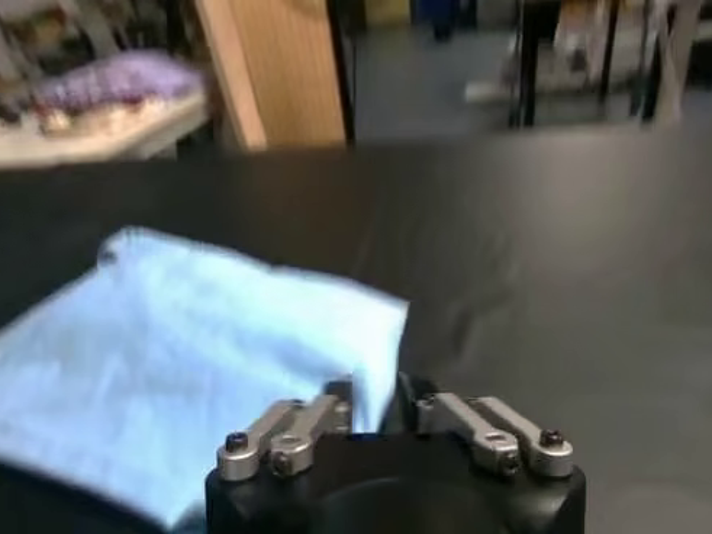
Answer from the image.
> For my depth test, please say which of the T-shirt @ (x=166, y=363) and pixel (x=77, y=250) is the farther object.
Pixel (x=77, y=250)
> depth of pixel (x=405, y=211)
Approximately 454 mm
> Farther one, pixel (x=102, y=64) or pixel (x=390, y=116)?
Pixel (x=390, y=116)
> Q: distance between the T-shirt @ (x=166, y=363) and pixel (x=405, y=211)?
Approximately 259 mm
